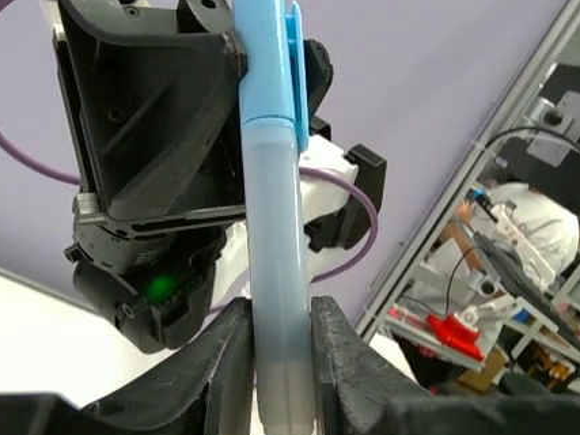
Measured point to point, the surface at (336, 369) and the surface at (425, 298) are 156.2 cm apart.
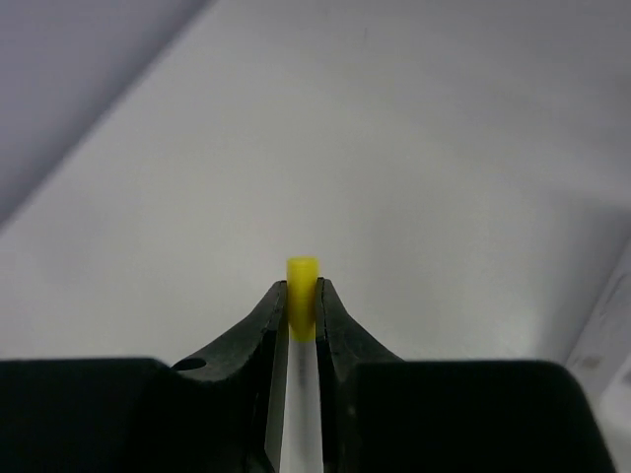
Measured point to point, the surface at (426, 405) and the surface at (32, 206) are 45.8 cm apart.
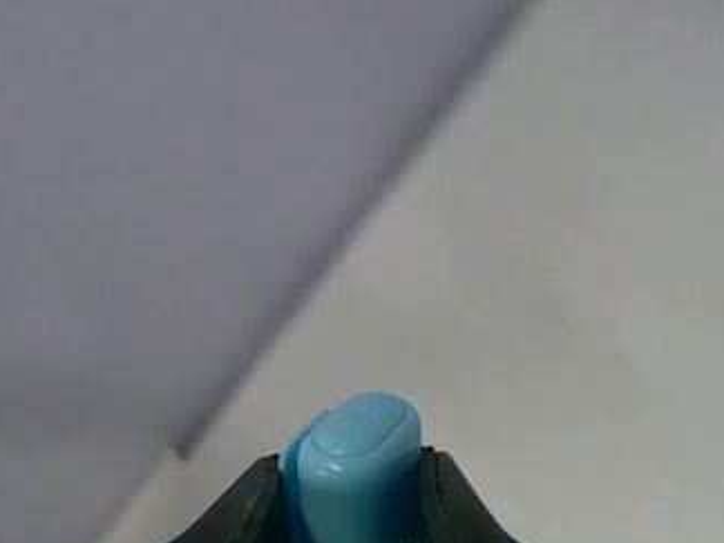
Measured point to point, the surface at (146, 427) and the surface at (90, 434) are 4.7 cm apart.
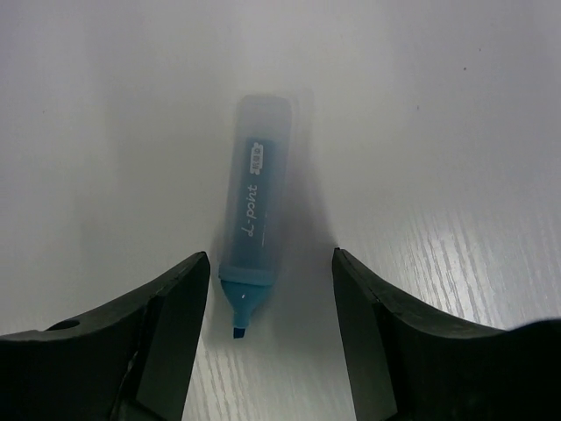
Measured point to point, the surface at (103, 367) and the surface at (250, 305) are 8.6 cm apart.
